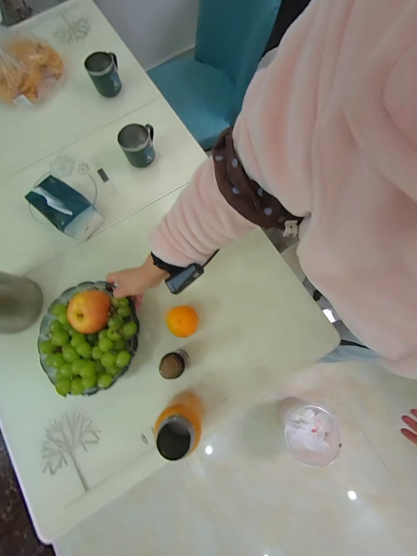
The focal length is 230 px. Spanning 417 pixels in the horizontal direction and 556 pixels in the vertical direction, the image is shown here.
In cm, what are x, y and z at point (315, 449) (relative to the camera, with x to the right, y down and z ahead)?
(44.1, 70.5, 94.0)

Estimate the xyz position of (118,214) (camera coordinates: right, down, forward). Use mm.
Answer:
(-243, -173, 622)

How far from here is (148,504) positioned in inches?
46.11

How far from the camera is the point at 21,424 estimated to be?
0.50 m

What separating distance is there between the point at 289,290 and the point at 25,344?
66.4cm

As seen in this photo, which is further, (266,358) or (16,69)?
(16,69)

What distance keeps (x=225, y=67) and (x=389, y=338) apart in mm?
1361

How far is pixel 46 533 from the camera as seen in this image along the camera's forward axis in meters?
0.44

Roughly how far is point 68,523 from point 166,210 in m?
0.72

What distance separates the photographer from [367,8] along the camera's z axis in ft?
0.40

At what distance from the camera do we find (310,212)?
0.23 meters

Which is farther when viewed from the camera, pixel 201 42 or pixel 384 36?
pixel 201 42

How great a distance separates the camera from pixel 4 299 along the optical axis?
479 millimetres

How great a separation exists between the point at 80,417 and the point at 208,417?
283mm

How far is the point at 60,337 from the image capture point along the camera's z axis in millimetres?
481

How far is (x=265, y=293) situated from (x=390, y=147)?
484 mm

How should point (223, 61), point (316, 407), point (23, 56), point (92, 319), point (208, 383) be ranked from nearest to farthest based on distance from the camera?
point (92, 319), point (208, 383), point (23, 56), point (316, 407), point (223, 61)

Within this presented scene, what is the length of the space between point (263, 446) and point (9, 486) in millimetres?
1210

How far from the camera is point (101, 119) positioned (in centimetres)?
68.8

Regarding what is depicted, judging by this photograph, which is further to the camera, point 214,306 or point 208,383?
point 214,306

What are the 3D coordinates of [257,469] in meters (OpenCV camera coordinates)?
(0.272, 1.060, 1.269)

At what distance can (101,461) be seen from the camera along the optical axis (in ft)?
1.58

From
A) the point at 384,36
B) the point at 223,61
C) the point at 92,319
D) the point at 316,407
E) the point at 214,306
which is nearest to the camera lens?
the point at 384,36
